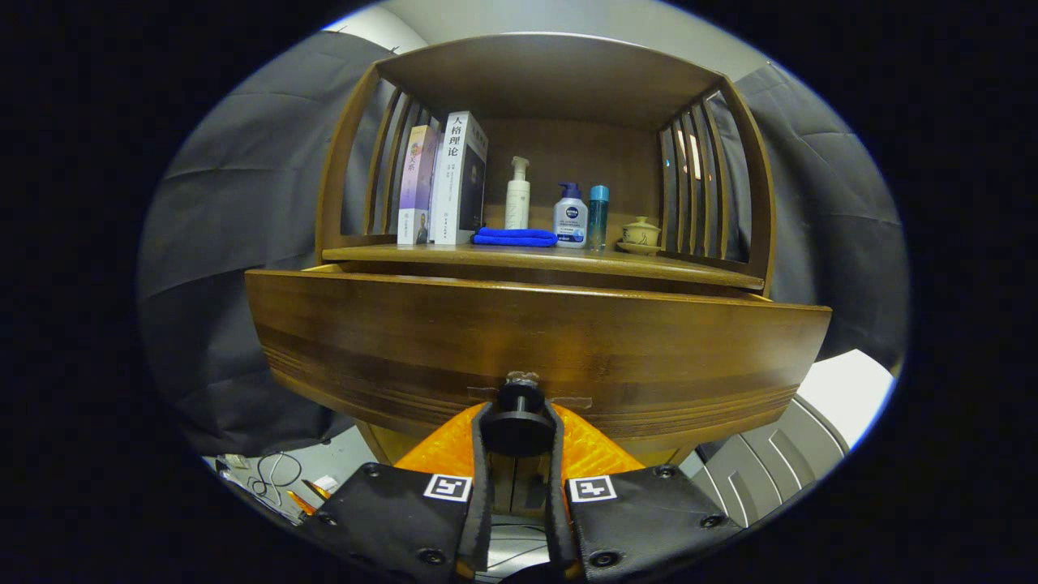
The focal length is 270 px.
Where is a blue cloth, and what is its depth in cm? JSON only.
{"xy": [531, 238], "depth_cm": 42.6}
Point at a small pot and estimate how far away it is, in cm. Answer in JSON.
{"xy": [639, 232], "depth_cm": 46.8}
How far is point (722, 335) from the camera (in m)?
0.14
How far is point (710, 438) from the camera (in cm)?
15.3
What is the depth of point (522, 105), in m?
0.44
